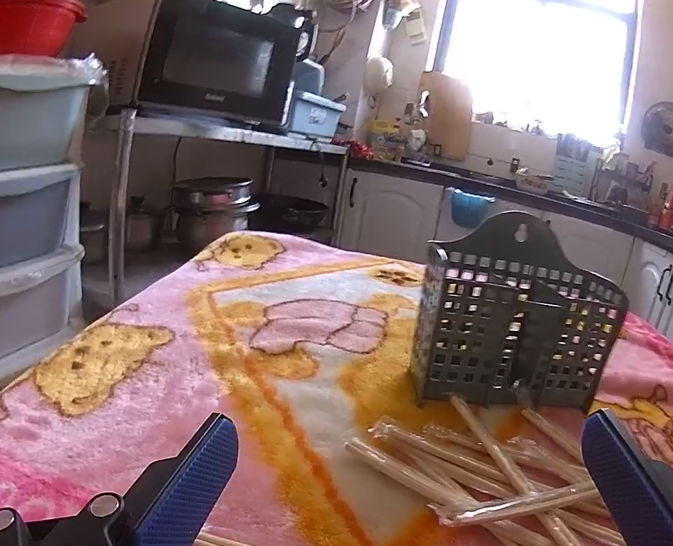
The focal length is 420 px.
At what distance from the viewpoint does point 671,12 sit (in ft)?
4.833

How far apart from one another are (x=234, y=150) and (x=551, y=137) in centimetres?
157.2

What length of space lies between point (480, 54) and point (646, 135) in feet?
3.373

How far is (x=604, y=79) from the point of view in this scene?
1824mm

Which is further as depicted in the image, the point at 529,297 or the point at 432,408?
the point at 529,297

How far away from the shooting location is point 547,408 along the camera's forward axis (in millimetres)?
327

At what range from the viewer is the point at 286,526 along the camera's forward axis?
191 millimetres

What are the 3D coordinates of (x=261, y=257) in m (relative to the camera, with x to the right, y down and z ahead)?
(-0.124, -0.027, 0.687)

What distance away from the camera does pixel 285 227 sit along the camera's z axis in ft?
5.097

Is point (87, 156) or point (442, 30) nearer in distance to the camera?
point (87, 156)

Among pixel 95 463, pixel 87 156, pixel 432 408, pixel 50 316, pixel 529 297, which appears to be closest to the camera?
pixel 95 463

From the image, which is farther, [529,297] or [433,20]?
[433,20]

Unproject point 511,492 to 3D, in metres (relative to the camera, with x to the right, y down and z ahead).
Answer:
(0.105, 0.136, 0.218)

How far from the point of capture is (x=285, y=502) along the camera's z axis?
8.21 inches

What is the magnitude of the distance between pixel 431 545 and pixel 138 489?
0.570 feet

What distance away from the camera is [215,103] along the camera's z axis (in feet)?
2.779

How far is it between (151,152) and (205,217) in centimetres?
37.0

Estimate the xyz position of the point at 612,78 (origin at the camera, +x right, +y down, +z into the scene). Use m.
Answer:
(1.485, -1.148, 1.804)

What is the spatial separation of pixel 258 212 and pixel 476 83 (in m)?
1.442

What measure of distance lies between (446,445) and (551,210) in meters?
1.502

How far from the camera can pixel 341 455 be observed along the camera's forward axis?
25.3 cm

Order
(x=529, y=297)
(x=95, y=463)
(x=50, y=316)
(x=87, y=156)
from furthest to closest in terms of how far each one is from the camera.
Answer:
(x=87, y=156)
(x=50, y=316)
(x=529, y=297)
(x=95, y=463)

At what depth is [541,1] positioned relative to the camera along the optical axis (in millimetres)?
1870
